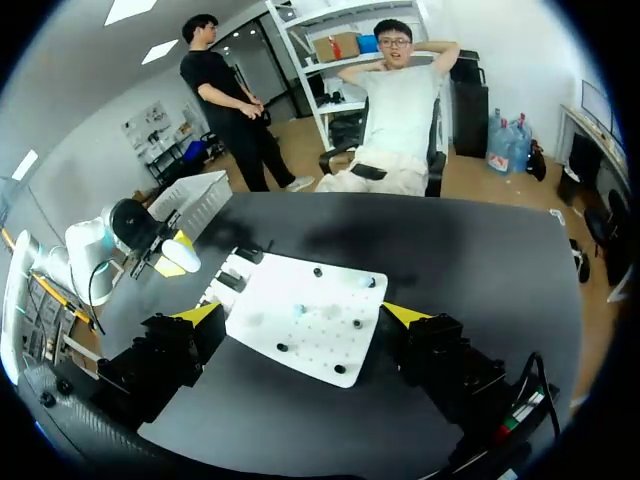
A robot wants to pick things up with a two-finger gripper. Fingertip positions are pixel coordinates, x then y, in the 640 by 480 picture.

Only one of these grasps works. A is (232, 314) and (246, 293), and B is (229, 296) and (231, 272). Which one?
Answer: B

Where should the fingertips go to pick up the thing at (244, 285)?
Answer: [[226, 294], [239, 274]]

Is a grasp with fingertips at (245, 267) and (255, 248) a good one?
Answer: Yes

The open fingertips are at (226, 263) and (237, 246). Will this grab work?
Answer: No

